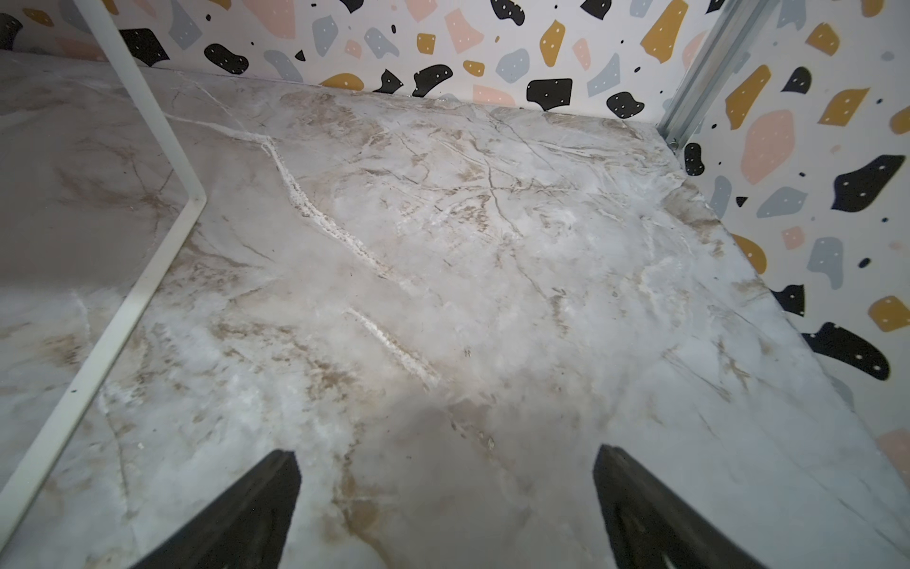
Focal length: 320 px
vertical distance from gripper axis to the white shelf leg near (x=148, y=276) (gripper frame)?
up by 0.5 centimeters

Left or right of the gripper: the white shelf leg near (x=148, y=276)?
left

please estimate depth for the white shelf leg near (x=148, y=276)
around 19.1 centimeters

